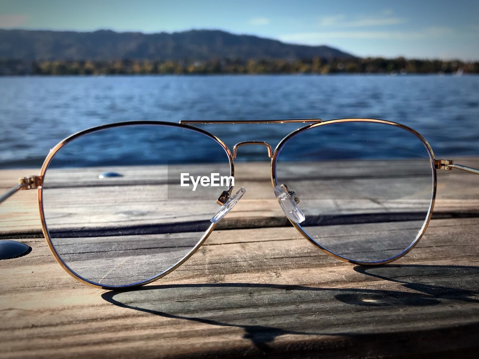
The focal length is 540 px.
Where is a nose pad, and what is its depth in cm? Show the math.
Position in the image: (289, 203)
Opposite edges: (278, 186), (301, 222)
Size in the image = sqrt((301 - 278)^2 + (222 - 186)^2) = 43 px
Actual size: about 1.3 cm
Distance from the camera = focal length * actual size / size in the image = 540 * 1.3 / 43 = 16.3 cm
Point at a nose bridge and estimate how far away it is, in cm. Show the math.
Position in the image: (252, 143)
Opposite edges: (233, 147), (270, 147)
Size in the image = 270 - 233 = 37 px
Actual size: about 1.2 cm
Distance from the camera = focal length * actual size / size in the image = 540 * 1.2 / 37 = 17.5 cm
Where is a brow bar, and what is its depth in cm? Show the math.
Position in the image: (248, 121)
Opposite edges: (179, 122), (320, 121)
Size in the image = sqrt((320 - 179)^2 + (122 - 121)^2) = 141 px
Actual size: about 4.4 cm
Distance from the camera = focal length * actual size / size in the image = 540 * 4.4 / 141 = 16.9 cm
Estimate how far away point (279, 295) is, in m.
0.144
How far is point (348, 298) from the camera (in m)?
0.142
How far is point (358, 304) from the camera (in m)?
0.140
